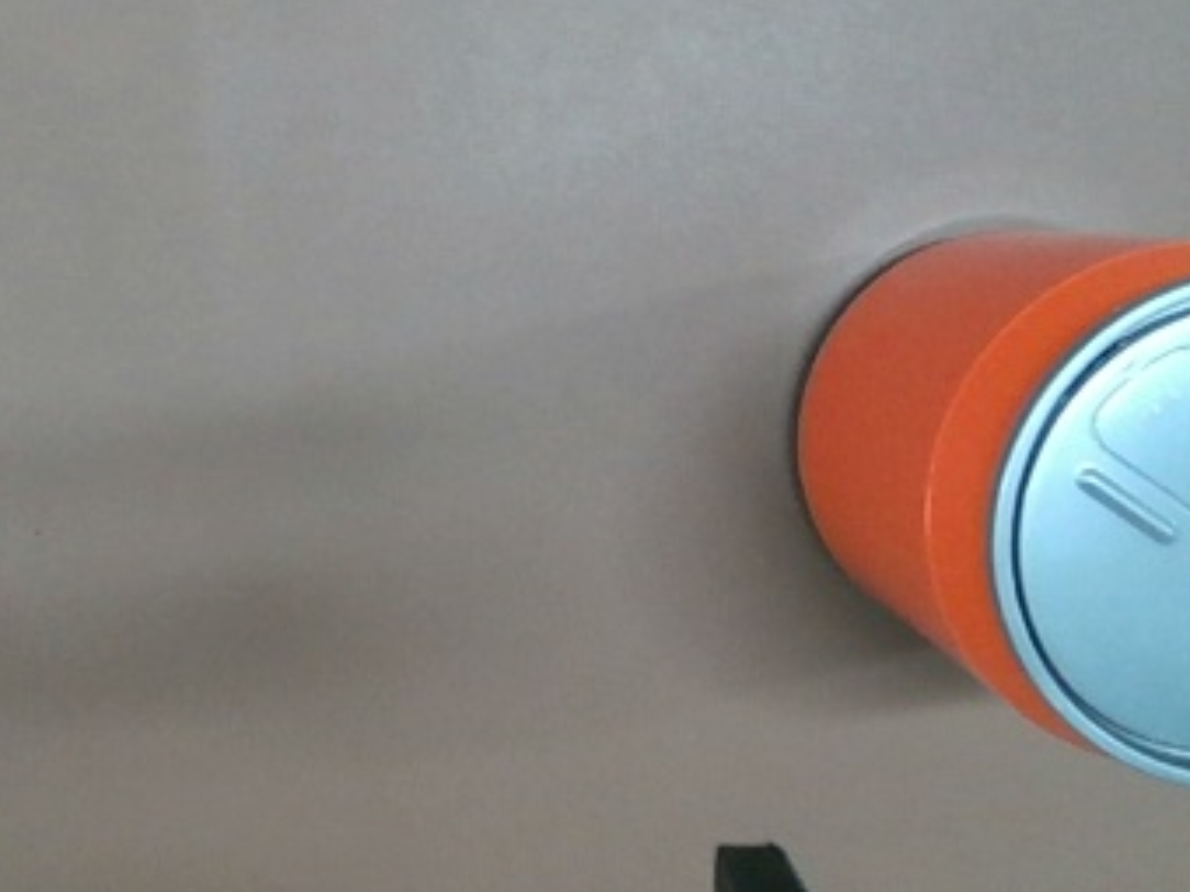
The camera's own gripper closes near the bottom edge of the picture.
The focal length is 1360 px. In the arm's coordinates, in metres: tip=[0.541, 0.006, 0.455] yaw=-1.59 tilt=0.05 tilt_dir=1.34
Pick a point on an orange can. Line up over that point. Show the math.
Orange can: at (1181, 484)
Going straight down, the gripper lands at: (425, 402)
Offset right in the image ≈ 0.239 m
Offset up in the image ≈ -0.002 m
Image right, in the arm's axes = (cos(yaw), sin(yaw)) = (cos(-1.59), sin(-1.59)) = (-0.019, -1.000)
Image up, in the arm's axes = (-sin(yaw), cos(yaw)) = (1.000, -0.019)
Move = offset right × image right + offset up × image up = 0.239 × (-0.019, -1.000) + (-0.002) × (1.000, -0.019) = (-0.007, -0.239) m
New position = tip + move = (0.541, 0.006) + (-0.007, -0.239) = (0.534, -0.233) m
Distance to move = √((-0.007)² + (-0.239)²) = 0.239 m
Lined up before moving (within 0.02 m)? 0.239 ≥ 0.02, so no
